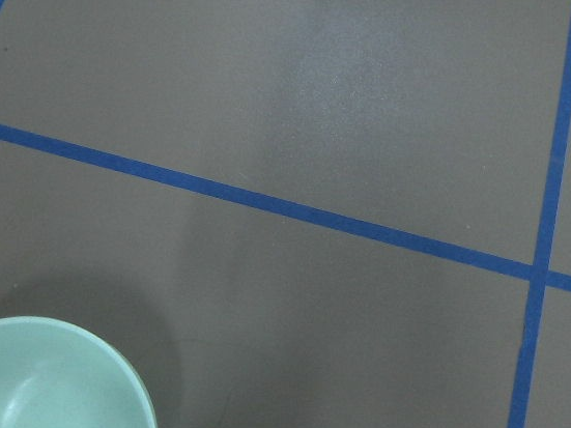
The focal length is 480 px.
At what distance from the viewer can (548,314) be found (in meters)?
0.30

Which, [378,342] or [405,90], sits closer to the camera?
[378,342]

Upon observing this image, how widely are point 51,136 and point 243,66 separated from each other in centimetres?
13.5

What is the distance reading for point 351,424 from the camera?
0.29 m

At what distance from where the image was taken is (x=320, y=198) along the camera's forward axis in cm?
31.0

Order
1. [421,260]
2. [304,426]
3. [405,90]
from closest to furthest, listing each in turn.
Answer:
[304,426] → [421,260] → [405,90]

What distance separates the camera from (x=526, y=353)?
0.30 meters

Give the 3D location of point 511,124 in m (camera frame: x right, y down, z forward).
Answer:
(0.153, -0.060, 0.324)

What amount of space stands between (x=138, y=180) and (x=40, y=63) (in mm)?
109

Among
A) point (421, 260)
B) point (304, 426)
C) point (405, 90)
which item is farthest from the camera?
point (405, 90)

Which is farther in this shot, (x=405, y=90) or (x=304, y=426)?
(x=405, y=90)

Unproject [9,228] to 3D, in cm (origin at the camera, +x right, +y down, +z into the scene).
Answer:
(-17.4, 0.9, 30.0)

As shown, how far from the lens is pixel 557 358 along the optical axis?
29.7 cm

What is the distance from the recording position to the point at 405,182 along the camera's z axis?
1.031 ft

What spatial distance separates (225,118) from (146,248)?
99mm

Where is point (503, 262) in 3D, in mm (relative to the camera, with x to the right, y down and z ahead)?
(138, 31, 306)

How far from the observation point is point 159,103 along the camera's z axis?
0.32 m

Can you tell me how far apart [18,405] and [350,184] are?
0.778 feet

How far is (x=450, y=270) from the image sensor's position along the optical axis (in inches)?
11.99

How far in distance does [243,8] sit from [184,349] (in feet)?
0.77

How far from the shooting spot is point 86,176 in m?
0.31

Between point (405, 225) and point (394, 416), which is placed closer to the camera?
point (394, 416)

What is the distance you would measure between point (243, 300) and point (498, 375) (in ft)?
0.53
